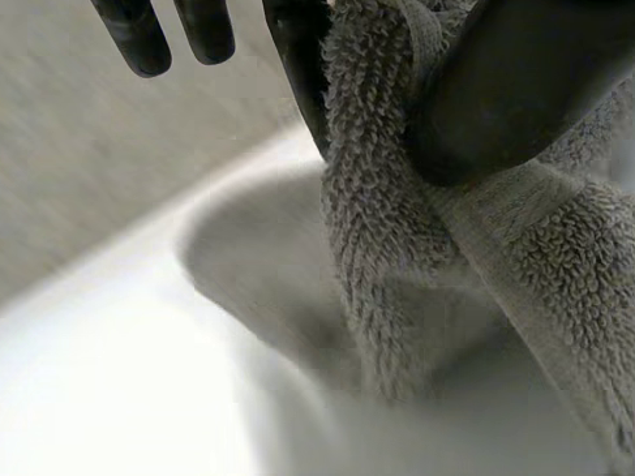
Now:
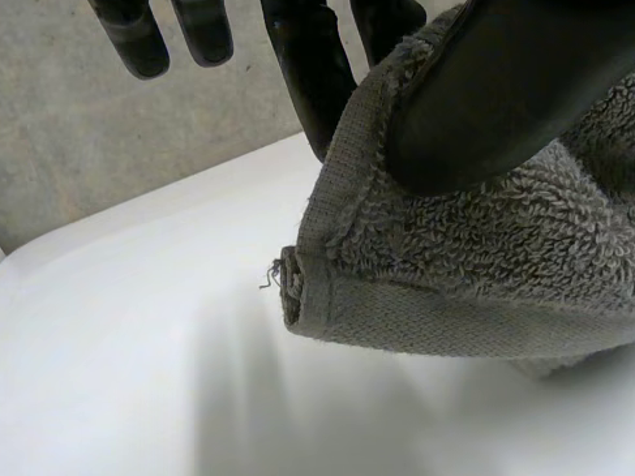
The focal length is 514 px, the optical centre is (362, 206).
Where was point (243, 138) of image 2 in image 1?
[111, 221]
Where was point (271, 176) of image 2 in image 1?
[138, 259]
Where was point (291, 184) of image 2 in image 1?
[155, 265]
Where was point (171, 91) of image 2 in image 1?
[18, 190]
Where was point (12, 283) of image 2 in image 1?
out of view
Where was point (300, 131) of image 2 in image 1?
[171, 200]
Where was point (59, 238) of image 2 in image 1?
out of view
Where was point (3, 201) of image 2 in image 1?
out of view
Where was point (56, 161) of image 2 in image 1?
out of view
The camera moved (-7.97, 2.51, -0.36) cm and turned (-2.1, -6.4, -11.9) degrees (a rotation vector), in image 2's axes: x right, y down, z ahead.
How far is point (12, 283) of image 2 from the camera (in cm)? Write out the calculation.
Same point in image 1: out of view, so can't triangulate
Estimated depth: about 49.6 cm
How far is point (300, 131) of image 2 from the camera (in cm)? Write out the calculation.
Same point in image 1: (171, 200)
Lens distortion: small
Without the rotation = (171, 200) rotated by (2.1, 6.4, 11.9) degrees = (240, 150)
Disparity in x = 240 - 300 = -60 px
Pixels from centre = 240 - 362 = -122 px
Depth = (focal length * move right - pixels from centre * move ahead) / disparity = (514 * (-7.97) - (-122) * (-0.36)) / (-60) = (-4096.58 - 43.92) / (-60) = -4140.5 / (-60) = 69.0 cm
